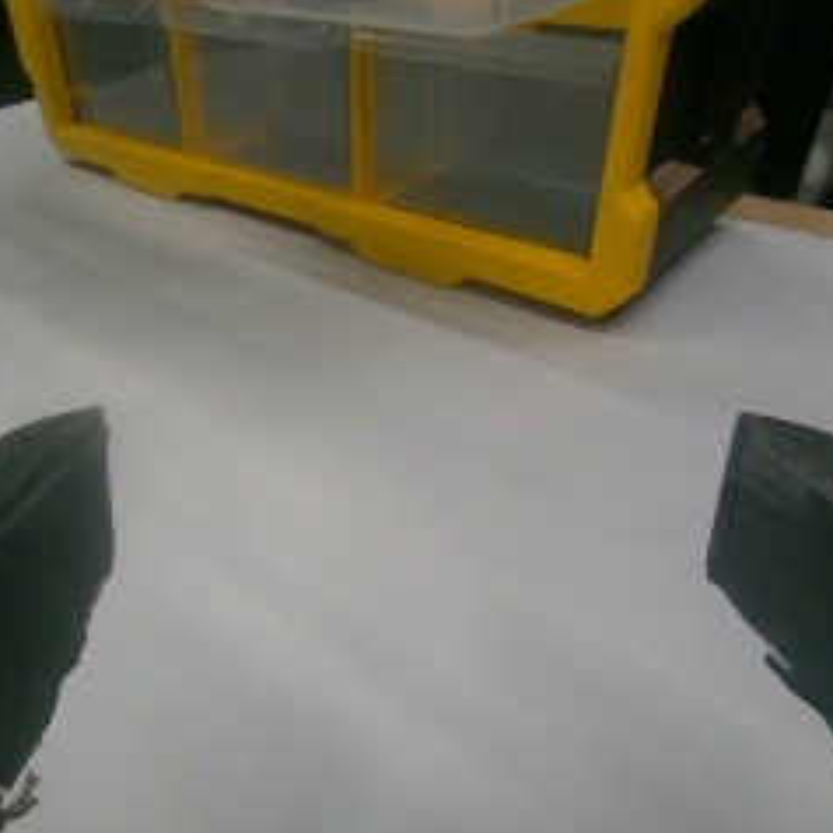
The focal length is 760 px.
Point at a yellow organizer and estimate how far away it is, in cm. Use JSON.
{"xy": [523, 159], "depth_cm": 29.7}
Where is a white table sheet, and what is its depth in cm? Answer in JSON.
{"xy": [421, 645], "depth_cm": 18.5}
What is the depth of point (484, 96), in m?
0.29
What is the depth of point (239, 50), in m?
0.37
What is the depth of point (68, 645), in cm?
8.4
